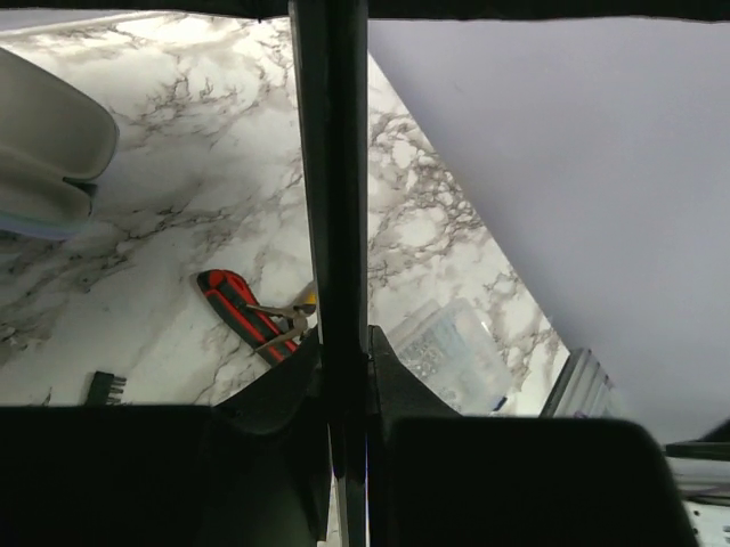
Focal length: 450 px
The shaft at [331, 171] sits 8 cm from the camera.
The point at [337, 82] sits 7 cm from the camera.
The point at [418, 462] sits 4 cm from the camera.
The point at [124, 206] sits 41 cm from the camera.
